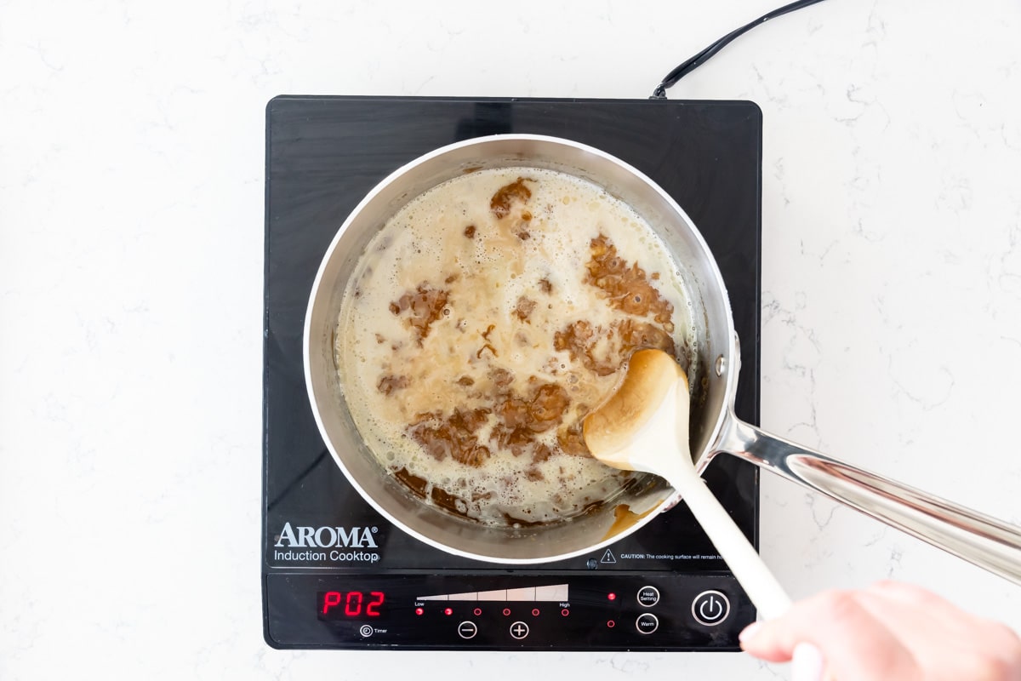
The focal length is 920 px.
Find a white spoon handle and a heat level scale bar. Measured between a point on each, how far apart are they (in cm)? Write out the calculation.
White spoon handle: pixel (733, 546), depth ~ 44.4 cm
Heat level scale bar: pixel (509, 594), depth ~ 57.3 cm
Difference across the image ~ 12.3 cm
Depth difference = 57.3 - 44.4 = 12.9 cm
Distance = sqrt(difference across the image**2 + depth difference**2) = sqrt(12.3**2 + 12.9**2) = 17.8 cm
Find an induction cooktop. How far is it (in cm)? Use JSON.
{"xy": [408, 574], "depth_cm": 57.0}
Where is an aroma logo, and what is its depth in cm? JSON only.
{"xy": [327, 537], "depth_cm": 57.0}
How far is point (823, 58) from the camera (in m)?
0.623
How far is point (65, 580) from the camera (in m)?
0.628
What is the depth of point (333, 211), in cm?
57.0
